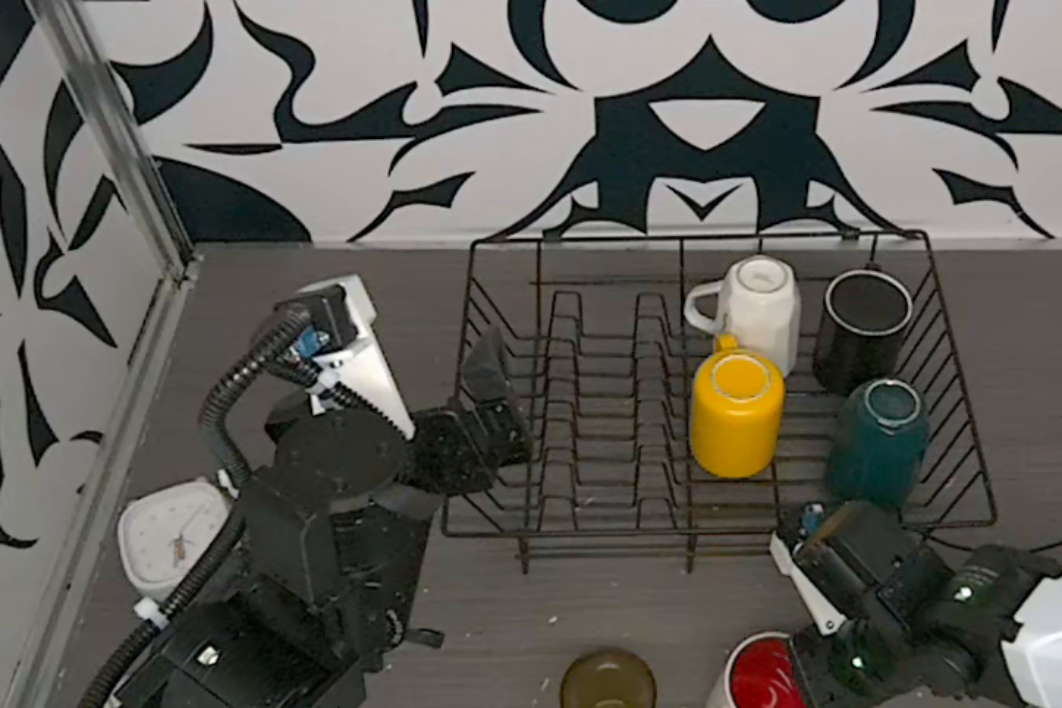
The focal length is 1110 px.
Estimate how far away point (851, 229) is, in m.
1.266
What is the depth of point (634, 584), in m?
0.972
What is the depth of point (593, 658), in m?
0.846
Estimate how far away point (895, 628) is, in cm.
66.1
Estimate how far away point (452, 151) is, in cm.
118.2
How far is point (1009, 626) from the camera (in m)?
0.592
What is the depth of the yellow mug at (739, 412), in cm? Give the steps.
Actual size: about 13.0 cm
Opposite edges: (739, 343), (739, 480)
Size in pixels = 480 - 343 = 137 px
Depth = focal length * actual size / size in pixels = 1110 * 13.0 / 137 = 105.3 cm
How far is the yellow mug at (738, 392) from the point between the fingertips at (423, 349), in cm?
34.3
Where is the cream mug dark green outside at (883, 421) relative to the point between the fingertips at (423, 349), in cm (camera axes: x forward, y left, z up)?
22.7, -33.4, -5.7
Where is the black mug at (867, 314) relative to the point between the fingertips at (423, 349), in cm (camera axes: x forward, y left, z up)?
32.5, -33.9, 3.6
